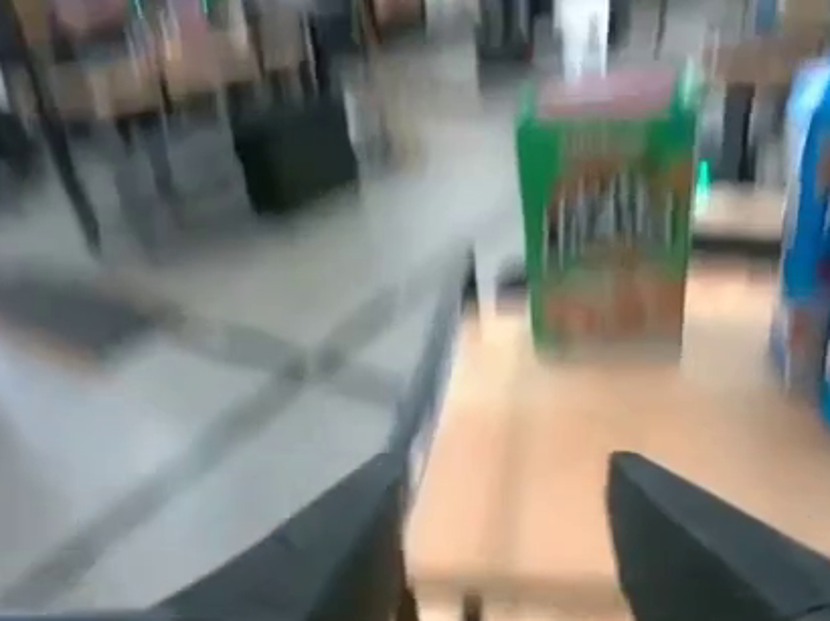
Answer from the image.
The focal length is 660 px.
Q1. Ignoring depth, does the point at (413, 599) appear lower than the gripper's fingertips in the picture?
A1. yes

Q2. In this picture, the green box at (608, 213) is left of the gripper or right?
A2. right

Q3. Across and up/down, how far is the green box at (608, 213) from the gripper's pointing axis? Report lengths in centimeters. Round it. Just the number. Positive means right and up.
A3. [6, 2]

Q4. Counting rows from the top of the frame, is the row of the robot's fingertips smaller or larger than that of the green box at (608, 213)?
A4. larger

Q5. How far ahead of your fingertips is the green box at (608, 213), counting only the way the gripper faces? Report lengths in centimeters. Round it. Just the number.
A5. 20

